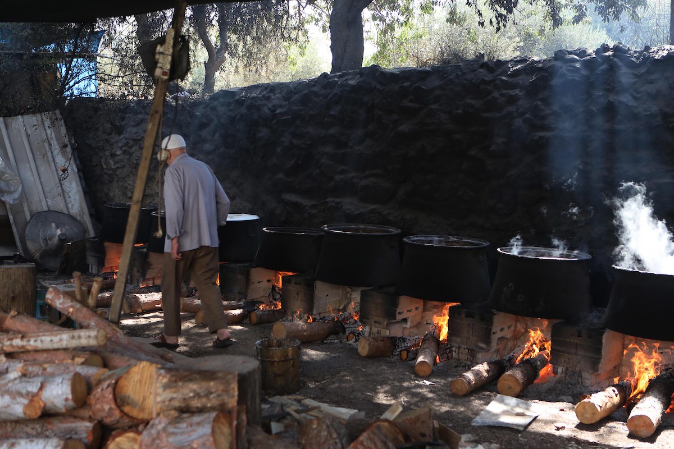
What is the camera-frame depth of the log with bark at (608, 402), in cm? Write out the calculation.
Edges: (577, 417), (634, 384)
True span across the view ≈ 42.3 cm
Span in the image = sqrt((634 - 577)^2 + (417 - 384)^2) = 66 px
Focal length ≈ 610 px
Depth = focal length * true span / span in the image = 610 * 42.3 / 66 = 391.0 cm
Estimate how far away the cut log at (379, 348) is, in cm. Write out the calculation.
Edges: (356, 346), (395, 346)
True span across the view ≈ 33.7 cm
Span in the image = 395 - 356 = 39 px
Depth = focal length * true span / span in the image = 610 * 33.7 / 39 = 527.1 cm
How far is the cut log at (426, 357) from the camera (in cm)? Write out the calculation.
Edges: (432, 332), (421, 377)
True span across the view ≈ 37.6 cm
Span in the image = sqrt((432 - 421)^2 + (377 - 332)^2) = 46 px
Depth = focal length * true span / span in the image = 610 * 37.6 / 46 = 498.6 cm
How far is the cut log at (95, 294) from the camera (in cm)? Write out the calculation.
Edges: (99, 277), (90, 309)
True span across the view ≈ 20.9 cm
Span in the image = sqrt((99 - 90)^2 + (309 - 277)^2) = 33 px
Depth = focal length * true span / span in the image = 610 * 20.9 / 33 = 386.3 cm
